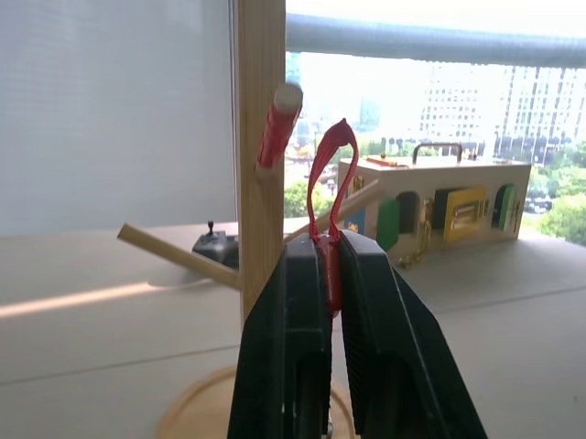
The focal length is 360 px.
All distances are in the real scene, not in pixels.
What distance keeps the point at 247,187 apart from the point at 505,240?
57.3 cm

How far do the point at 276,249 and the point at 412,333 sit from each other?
0.412 ft

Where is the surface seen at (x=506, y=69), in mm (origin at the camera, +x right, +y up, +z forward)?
(553, 392, 924)

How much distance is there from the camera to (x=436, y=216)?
520 mm

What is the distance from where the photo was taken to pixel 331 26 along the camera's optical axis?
2.545ft

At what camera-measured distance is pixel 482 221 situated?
0.561 meters

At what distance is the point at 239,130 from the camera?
0.163m

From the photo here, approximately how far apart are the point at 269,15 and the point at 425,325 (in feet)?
0.479

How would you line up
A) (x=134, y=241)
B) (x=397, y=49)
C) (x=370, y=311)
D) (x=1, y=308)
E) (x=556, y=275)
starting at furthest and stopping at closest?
(x=397, y=49)
(x=556, y=275)
(x=1, y=308)
(x=134, y=241)
(x=370, y=311)

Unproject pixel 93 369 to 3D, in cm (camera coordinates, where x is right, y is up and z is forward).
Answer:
(-15.9, -11.9, 28.5)

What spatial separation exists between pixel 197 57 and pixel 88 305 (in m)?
0.553

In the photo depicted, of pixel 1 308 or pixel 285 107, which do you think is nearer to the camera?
pixel 285 107

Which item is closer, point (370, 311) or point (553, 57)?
point (370, 311)

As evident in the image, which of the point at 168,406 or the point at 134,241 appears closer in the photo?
the point at 134,241

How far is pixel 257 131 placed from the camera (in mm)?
166

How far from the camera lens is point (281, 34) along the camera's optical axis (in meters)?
0.160

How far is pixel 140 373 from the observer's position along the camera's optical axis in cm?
28.2

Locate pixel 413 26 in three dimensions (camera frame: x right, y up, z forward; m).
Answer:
(0.273, 0.444, 0.812)

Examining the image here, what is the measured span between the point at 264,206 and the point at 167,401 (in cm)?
17.5

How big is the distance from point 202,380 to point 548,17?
3.691 ft

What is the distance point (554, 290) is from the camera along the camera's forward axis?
43.6cm

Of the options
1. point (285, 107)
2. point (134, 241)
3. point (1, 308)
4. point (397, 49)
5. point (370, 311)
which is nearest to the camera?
point (370, 311)

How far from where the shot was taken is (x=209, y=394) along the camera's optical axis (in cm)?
25.0
